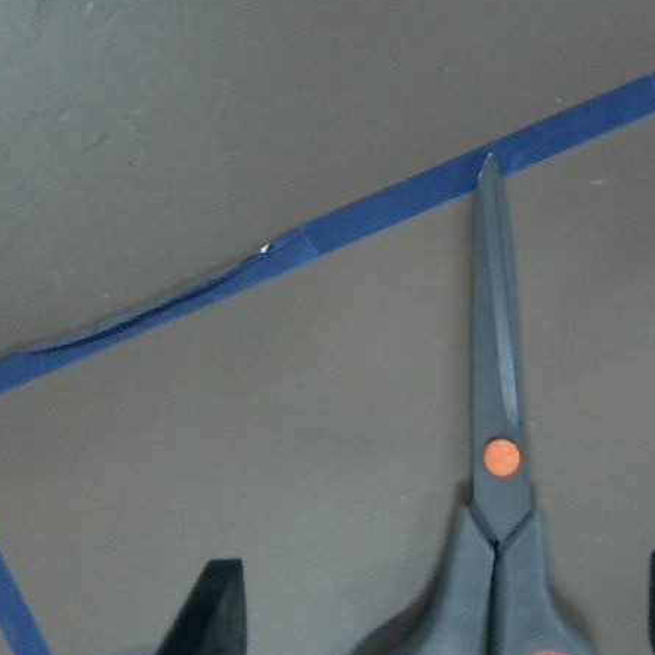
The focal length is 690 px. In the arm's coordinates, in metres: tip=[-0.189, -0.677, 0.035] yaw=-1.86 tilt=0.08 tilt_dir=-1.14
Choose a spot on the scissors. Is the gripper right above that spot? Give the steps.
Scissors: pixel (496, 453)
Where the gripper would land: (427, 520)
Error right in the image ≈ 0.018 m
Error up in the image ≈ 0.021 m
Image right, in the arm's axes = (cos(yaw), sin(yaw)) = (cos(-1.86), sin(-1.86)) = (-0.285, -0.958)
Image up, in the arm's axes = (-sin(yaw), cos(yaw)) = (0.958, -0.285)
Move = error right × image right + error up × image up = 0.018 × (-0.285, -0.958) + 0.021 × (0.958, -0.285) = (0.015, -0.023) m
Target = tip + move = (-0.189, -0.677) + (0.015, -0.023) = (-0.174, -0.700) m
Distance to move = √(0.015² + (-0.023)²) = 0.027 m
Lined up (within 0.02 m)? 0.027 ≥ 0.02, so no
